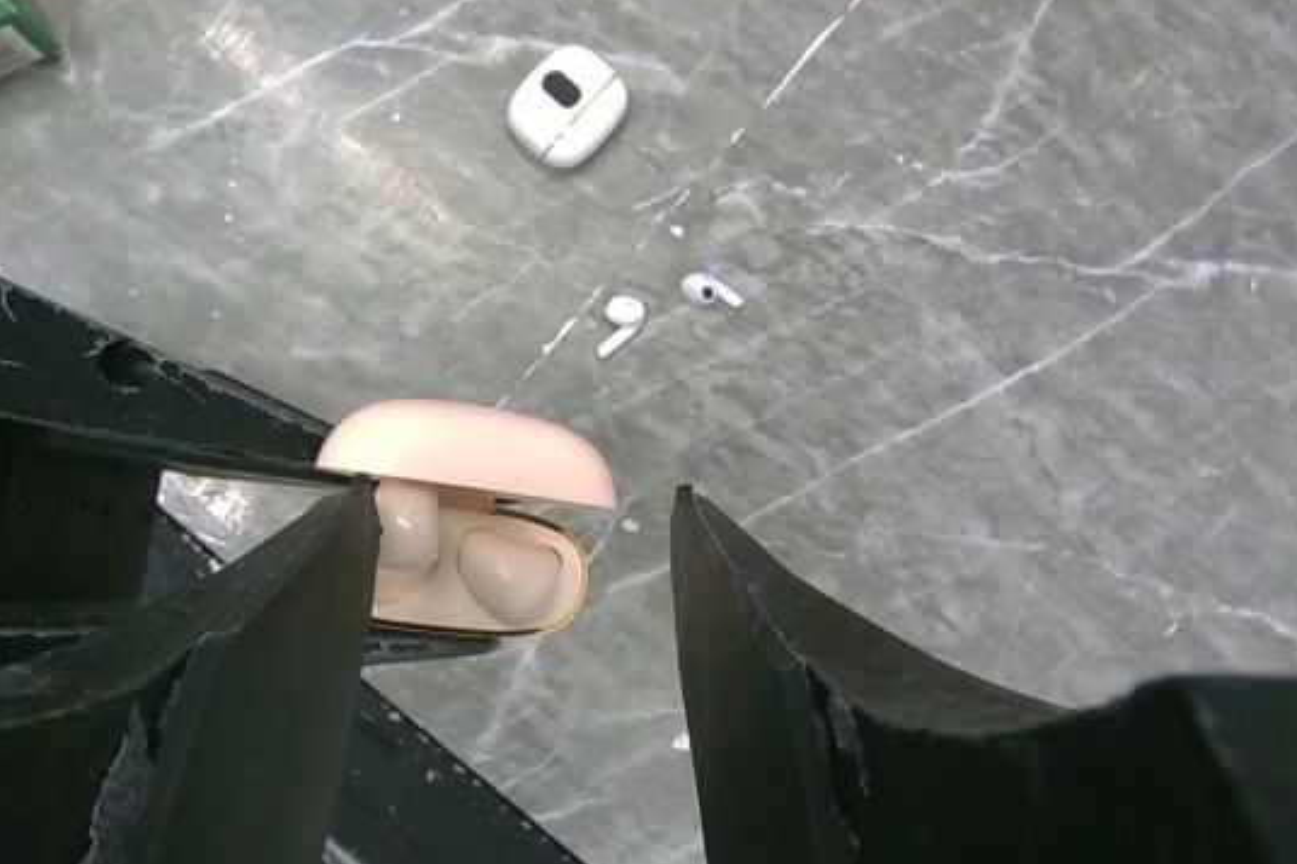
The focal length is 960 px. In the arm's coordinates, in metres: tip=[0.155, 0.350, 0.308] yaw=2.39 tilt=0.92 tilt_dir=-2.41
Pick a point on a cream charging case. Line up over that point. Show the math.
Cream charging case: at (477, 458)
Where the gripper would land: (514, 506)
Gap right in the image ≈ -0.006 m
Gap up in the image ≈ 0.008 m
Image right, in the arm's axes = (cos(yaw), sin(yaw)) = (cos(2.39), sin(2.39)) = (-0.731, 0.683)
Image up, in the arm's axes = (-sin(yaw), cos(yaw)) = (-0.683, -0.731)
Move = gap right · image right + gap up · image up = -0.006 · (-0.731, 0.683) + 0.008 · (-0.683, -0.731) = (-0.001, -0.010) m
New position = tip + move = (0.155, 0.350) + (-0.001, -0.010) = (0.154, 0.340) m
Length of the move = √((-0.001)² + (-0.010)²) = 0.010 m
Lined up to begin with (within 0.02 m)? 0.010 < 0.02, so yes
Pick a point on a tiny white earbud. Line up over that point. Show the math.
Tiny white earbud: at (407, 507)
Where the gripper would land: (514, 506)
Gap right in the image ≈ -0.018 m
Gap up in the image ≈ 0.000 m
Image right, in the arm's axes = (cos(yaw), sin(yaw)) = (cos(2.39), sin(2.39)) = (-0.731, 0.683)
Image up, in the arm's axes = (-sin(yaw), cos(yaw)) = (-0.683, -0.731)
Move = gap right · image right + gap up · image up = -0.018 · (-0.731, 0.683) + 0.000 · (-0.683, -0.731) = (0.013, -0.012) m
New position = tip + move = (0.155, 0.350) + (0.013, -0.012) = (0.168, 0.338) m
Length of the move = √(0.013² + (-0.012)²) = 0.018 m
Lined up to begin with (within 0.02 m)? 0.018 < 0.02, so yes
